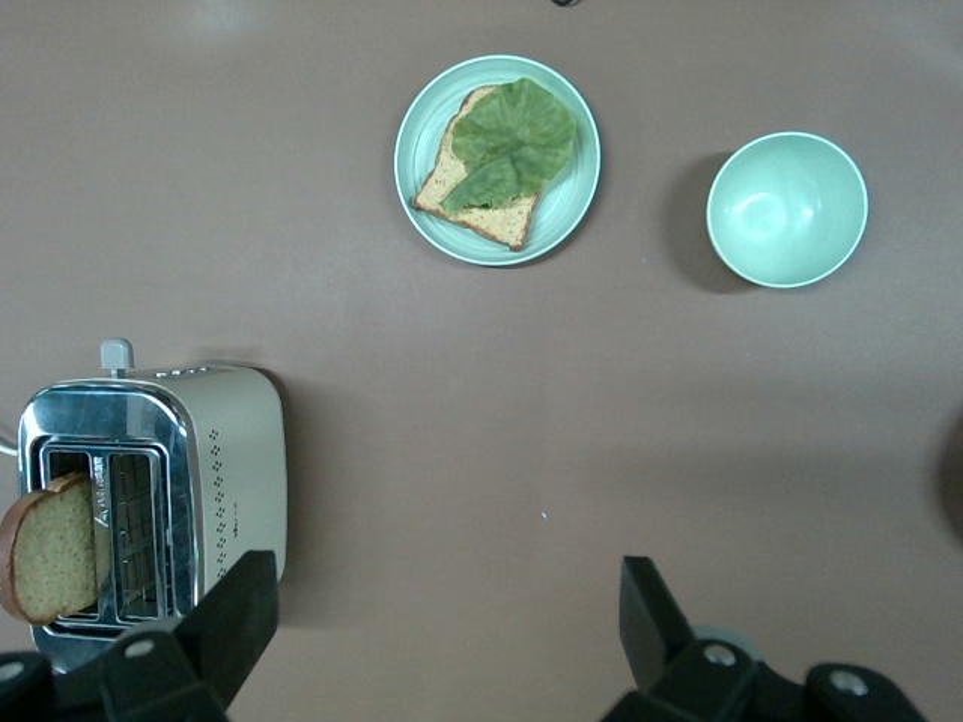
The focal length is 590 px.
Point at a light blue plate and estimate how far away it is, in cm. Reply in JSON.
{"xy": [566, 199], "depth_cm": 56.8}
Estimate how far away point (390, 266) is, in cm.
59.8
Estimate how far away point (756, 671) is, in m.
0.10
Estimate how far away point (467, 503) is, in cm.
60.8
